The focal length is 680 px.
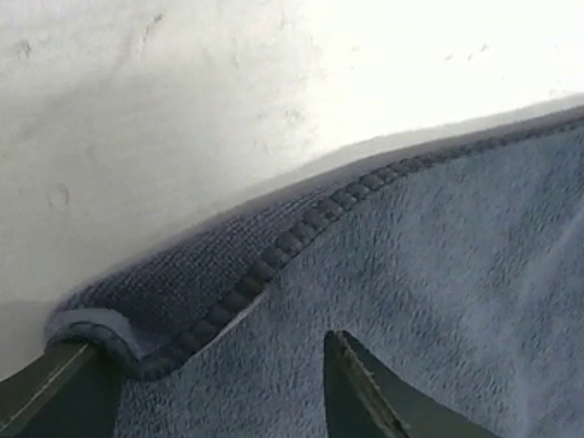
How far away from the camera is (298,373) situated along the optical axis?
0.591 ft

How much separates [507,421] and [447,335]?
0.06 metres

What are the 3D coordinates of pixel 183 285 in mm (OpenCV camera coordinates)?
(-25, 15, 151)

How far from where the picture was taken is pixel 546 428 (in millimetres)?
252

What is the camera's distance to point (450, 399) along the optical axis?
0.708ft

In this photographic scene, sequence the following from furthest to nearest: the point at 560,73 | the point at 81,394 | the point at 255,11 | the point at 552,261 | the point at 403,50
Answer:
the point at 552,261 > the point at 560,73 > the point at 403,50 > the point at 255,11 > the point at 81,394

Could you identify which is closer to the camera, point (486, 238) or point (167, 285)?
point (167, 285)

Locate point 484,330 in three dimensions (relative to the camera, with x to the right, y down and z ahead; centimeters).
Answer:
(6.0, 3.5, 21.3)

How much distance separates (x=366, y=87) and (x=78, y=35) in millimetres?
69

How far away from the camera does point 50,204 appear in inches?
5.34

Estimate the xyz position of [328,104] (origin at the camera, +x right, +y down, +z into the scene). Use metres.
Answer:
(0.008, -0.026, 0.161)

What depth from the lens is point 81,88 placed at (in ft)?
0.43

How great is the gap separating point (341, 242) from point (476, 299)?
0.06 m

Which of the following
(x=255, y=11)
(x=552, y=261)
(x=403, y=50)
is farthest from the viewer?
(x=552, y=261)

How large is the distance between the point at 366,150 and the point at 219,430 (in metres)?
0.08

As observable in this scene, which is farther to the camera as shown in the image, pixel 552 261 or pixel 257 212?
pixel 552 261

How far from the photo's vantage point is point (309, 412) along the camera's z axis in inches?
7.40

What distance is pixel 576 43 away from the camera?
196mm

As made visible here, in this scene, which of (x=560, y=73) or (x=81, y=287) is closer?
(x=81, y=287)

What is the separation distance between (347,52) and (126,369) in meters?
0.09

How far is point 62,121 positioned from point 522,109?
0.414ft

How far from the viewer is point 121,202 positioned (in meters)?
0.14

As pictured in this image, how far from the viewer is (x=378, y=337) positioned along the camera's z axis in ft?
0.62
